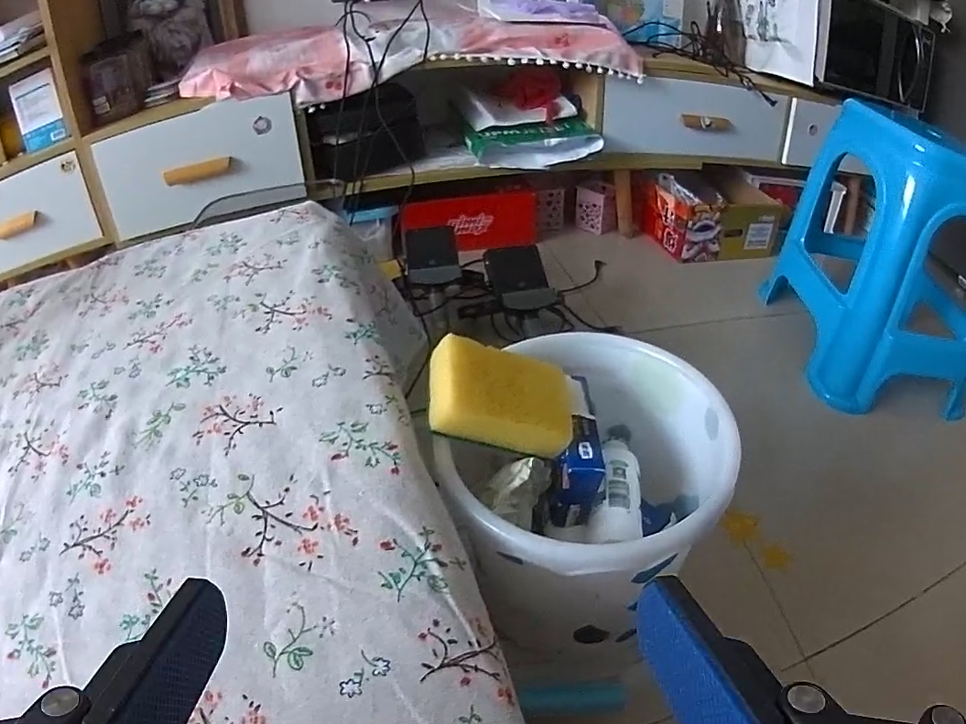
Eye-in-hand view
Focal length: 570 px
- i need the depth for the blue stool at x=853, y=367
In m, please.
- 0.707 m
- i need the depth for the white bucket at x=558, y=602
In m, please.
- 0.319 m
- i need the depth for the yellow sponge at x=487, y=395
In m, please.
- 0.324 m
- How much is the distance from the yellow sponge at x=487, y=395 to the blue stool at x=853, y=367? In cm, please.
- 74.3 cm
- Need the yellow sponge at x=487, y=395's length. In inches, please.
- 3.6 in
